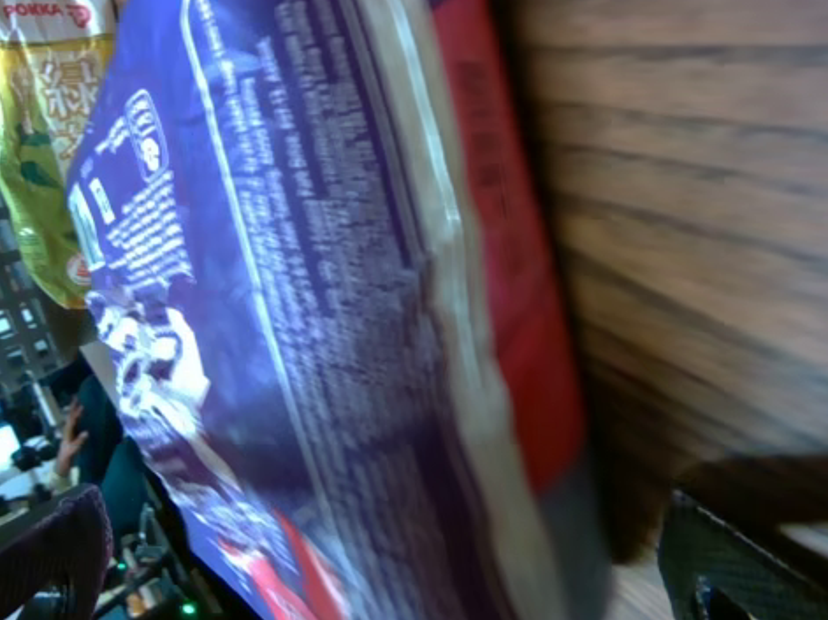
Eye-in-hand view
Please give the three-axis offset from the jaws to the snack bag at (32, 39). A rough figure will do.
Left 0.13 m, up 0.08 m, forward 0.16 m.

